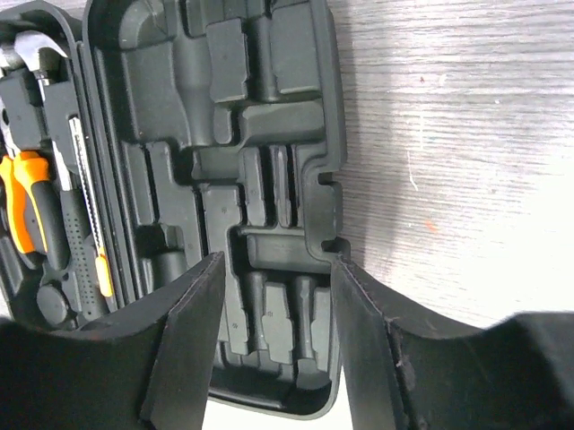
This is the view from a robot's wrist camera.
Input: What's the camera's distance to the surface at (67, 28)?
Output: 20.4cm.
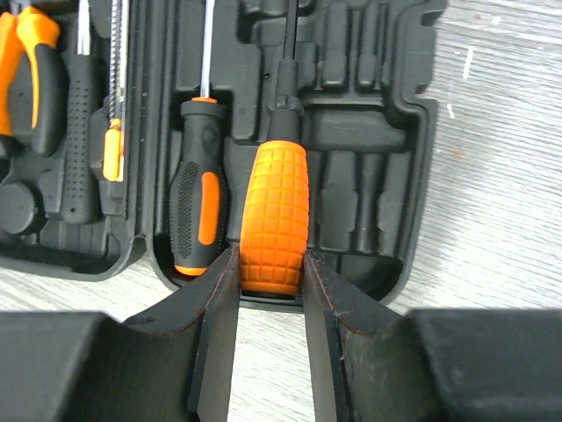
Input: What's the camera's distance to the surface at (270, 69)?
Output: 18.7cm.
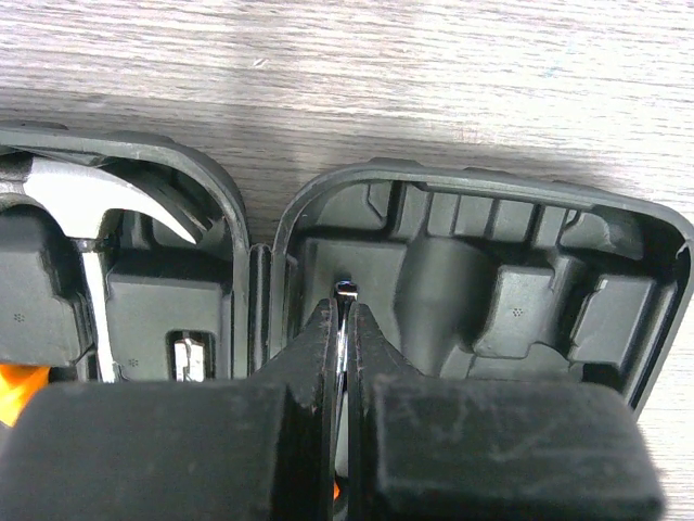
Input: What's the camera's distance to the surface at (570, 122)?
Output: 14.2cm.
